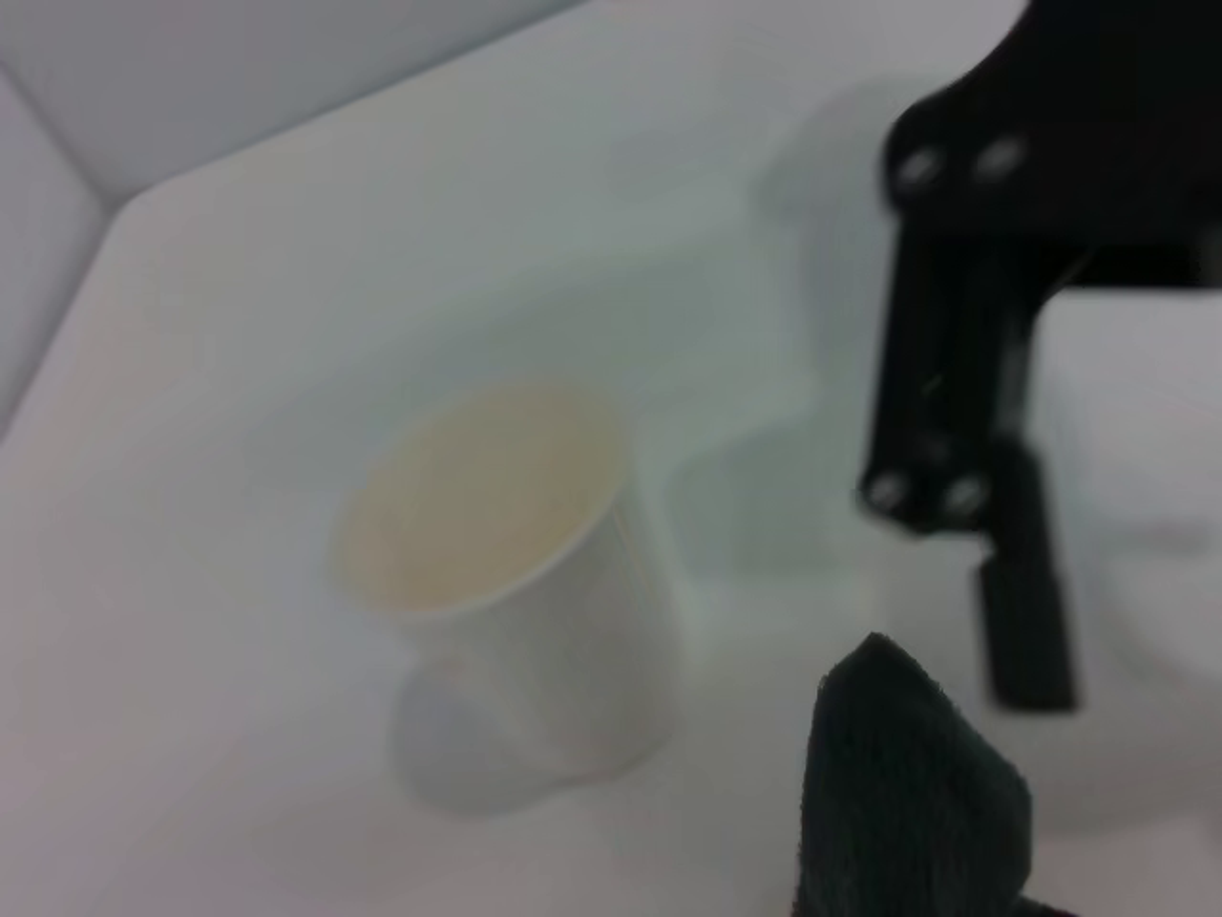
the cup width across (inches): 2.3
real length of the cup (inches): 3.6
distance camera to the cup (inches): 11.3
